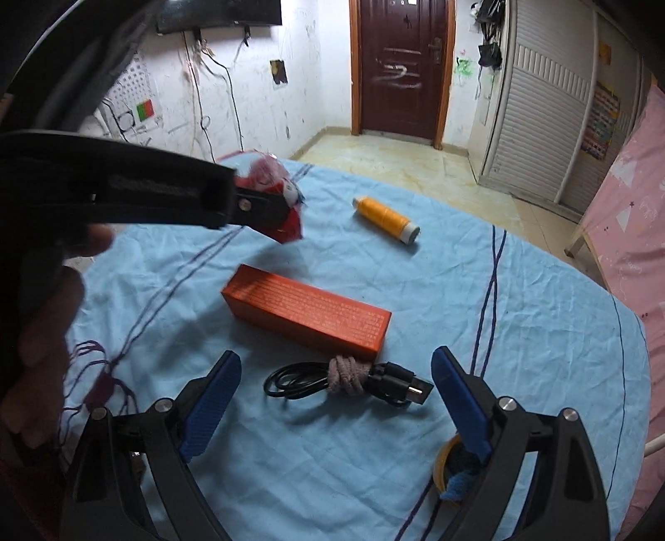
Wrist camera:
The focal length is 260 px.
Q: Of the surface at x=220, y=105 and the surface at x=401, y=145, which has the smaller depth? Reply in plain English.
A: The surface at x=220, y=105 sits closer.
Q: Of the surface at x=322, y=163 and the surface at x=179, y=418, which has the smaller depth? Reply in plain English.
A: The surface at x=179, y=418 sits closer.
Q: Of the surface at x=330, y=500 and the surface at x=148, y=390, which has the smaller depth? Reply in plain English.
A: The surface at x=330, y=500 sits closer.
